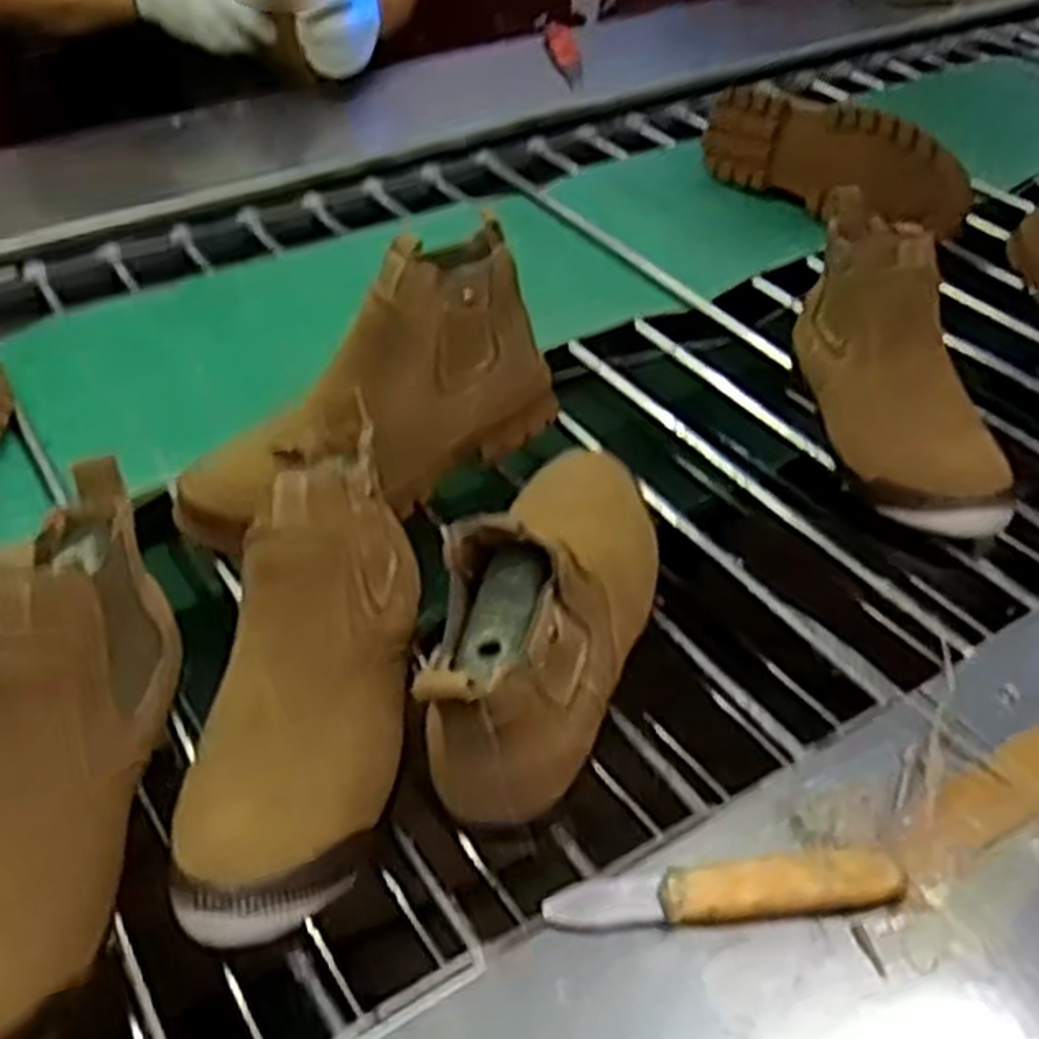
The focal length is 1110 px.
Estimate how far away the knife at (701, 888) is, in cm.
49.8
